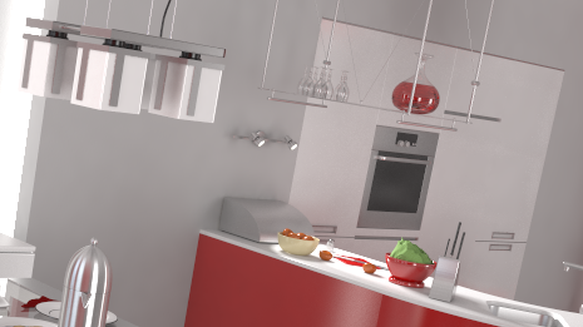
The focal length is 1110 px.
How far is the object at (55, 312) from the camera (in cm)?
289.1
